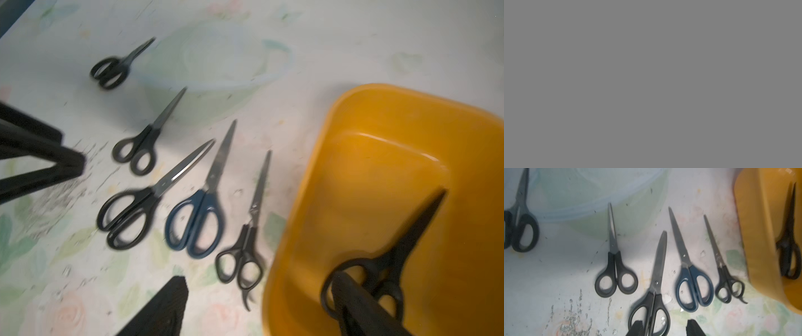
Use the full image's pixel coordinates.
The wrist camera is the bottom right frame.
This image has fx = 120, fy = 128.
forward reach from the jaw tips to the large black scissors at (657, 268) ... 4 in
